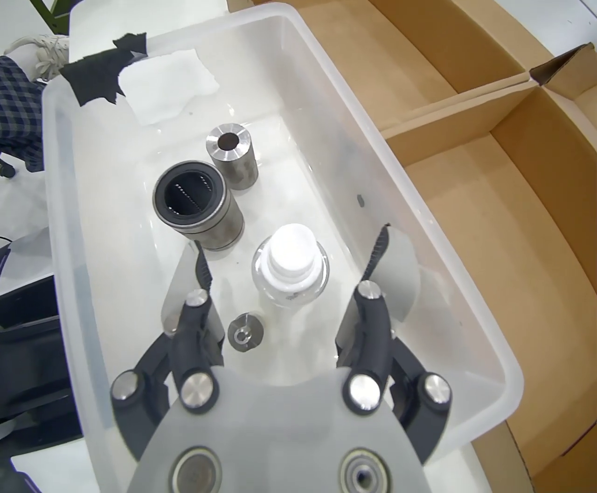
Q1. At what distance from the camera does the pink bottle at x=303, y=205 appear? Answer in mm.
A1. Not in this picture

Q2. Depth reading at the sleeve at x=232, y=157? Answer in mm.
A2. Around 181 millimeters

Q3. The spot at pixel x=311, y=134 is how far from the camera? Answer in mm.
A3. Around 206 millimeters

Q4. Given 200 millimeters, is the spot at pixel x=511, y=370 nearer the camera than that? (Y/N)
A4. Y

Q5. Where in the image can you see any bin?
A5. x=326, y=56

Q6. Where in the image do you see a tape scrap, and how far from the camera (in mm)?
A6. x=100, y=74, 154 millimeters

